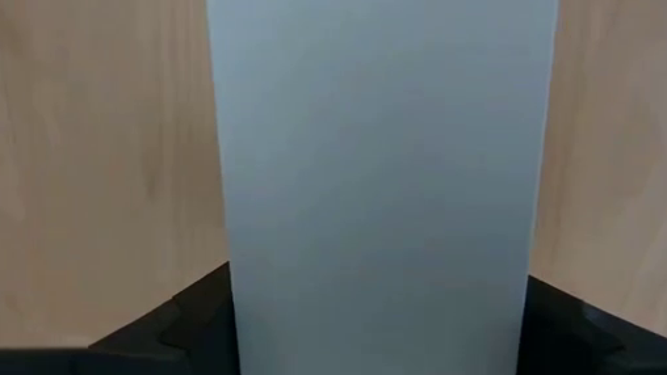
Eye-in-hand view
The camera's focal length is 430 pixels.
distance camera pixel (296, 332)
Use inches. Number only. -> 2.8
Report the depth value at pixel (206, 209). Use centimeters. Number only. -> 13.1
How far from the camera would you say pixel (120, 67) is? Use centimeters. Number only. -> 12.2
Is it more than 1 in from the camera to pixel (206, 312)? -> Yes
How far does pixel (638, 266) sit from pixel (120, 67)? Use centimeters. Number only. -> 16.6
